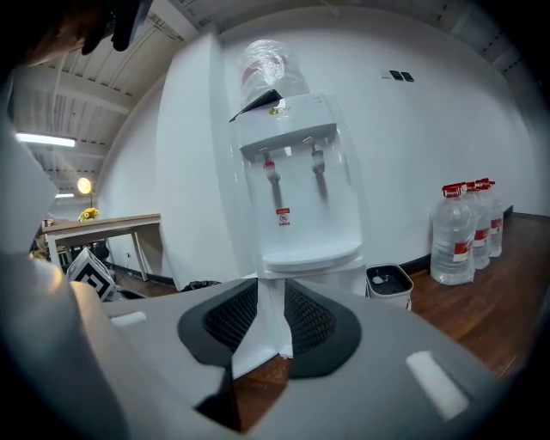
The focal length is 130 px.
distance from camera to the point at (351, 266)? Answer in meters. About 0.267 m
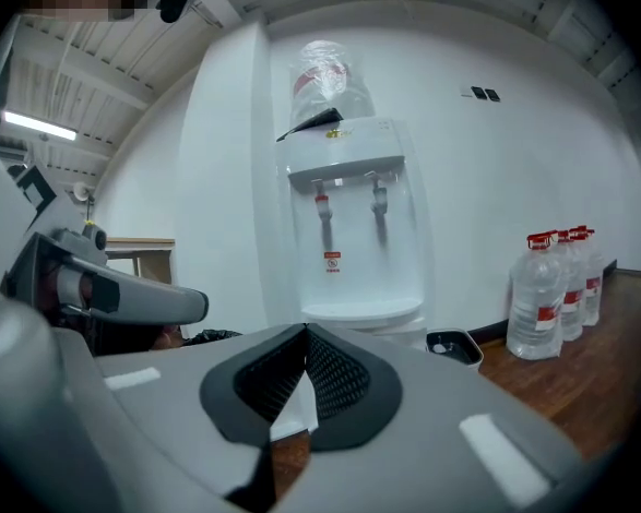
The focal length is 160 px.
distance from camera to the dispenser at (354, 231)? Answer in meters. About 0.329 m
